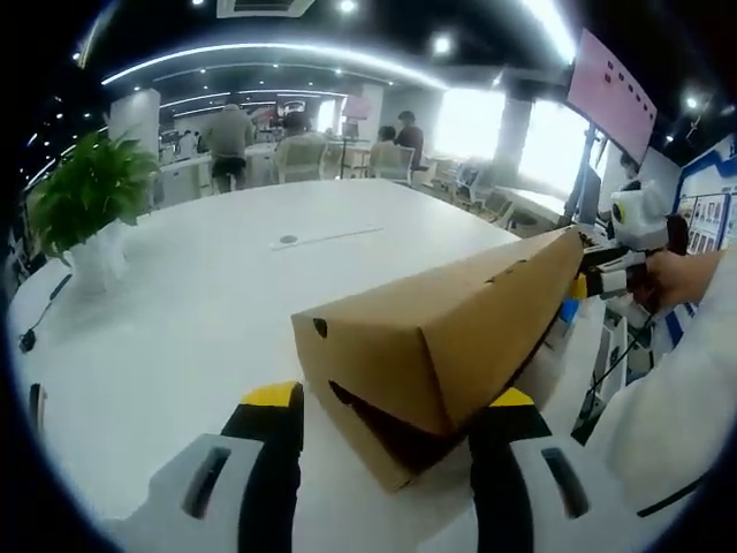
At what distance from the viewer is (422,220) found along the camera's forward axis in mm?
700

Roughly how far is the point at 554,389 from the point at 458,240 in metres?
0.45

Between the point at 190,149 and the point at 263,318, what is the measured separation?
16.615 feet

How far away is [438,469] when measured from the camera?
0.17 metres

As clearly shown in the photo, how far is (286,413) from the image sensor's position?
7.9 centimetres

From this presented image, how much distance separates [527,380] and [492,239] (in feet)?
1.65

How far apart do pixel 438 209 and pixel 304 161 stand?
175.4 centimetres

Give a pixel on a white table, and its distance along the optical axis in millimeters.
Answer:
(196,301), 295 millimeters

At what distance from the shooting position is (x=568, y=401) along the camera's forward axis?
0.22 m

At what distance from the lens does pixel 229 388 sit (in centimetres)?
20.1

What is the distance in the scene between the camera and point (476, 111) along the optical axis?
3427 millimetres

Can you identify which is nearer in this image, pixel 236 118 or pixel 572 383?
pixel 572 383

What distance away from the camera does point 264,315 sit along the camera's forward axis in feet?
0.99

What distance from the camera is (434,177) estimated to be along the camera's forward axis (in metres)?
3.93

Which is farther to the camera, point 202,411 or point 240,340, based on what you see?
point 240,340

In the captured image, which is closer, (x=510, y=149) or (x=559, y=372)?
(x=559, y=372)

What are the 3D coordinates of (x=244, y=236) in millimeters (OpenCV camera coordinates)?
(-307, -98, 483)

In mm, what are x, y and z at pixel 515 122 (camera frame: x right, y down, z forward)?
(2263, -2647, 2992)
